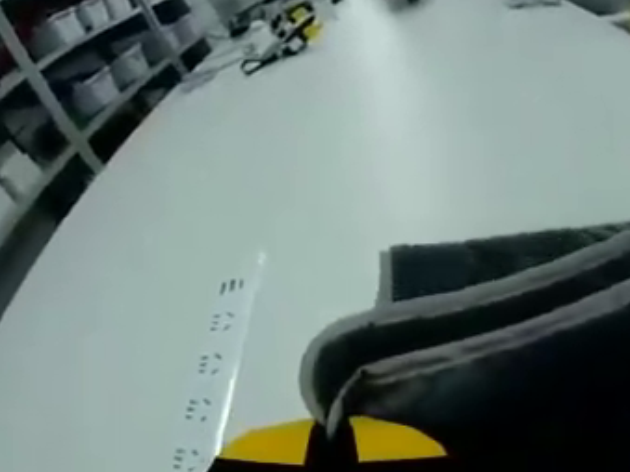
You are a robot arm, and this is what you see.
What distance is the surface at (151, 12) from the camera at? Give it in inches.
It's about 110.3 inches away.
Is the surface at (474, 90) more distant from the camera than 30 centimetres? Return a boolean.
True
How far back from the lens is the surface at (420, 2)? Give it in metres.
Looks like 0.904 metres.
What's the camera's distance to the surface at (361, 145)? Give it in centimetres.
It's about 45.5 centimetres away.
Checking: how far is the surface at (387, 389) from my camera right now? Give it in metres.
Somewhere near 0.102 metres.
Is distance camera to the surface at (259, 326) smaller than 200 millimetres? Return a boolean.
False
